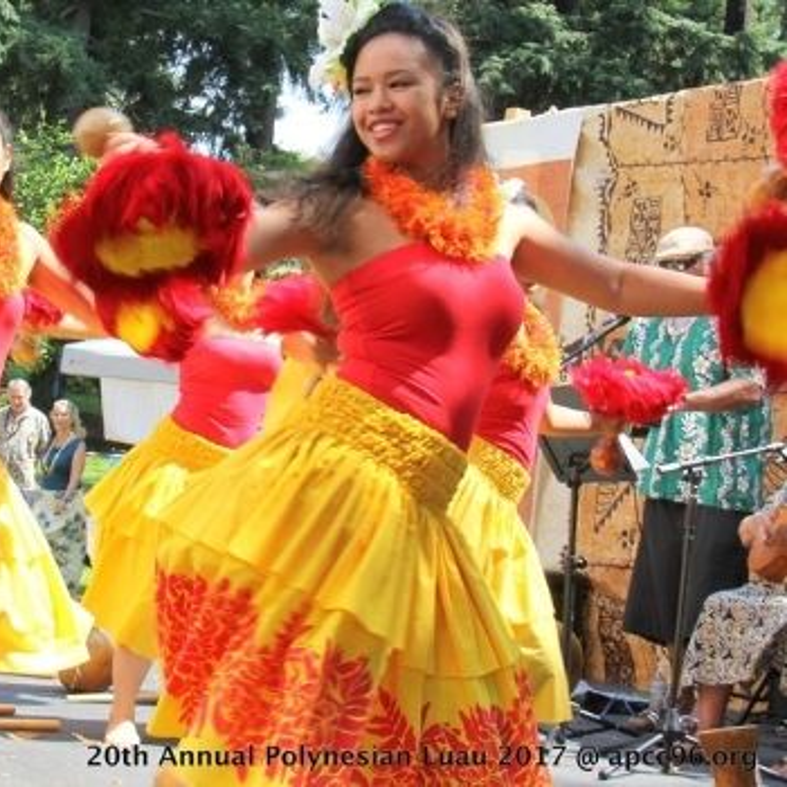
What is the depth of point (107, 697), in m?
7.57
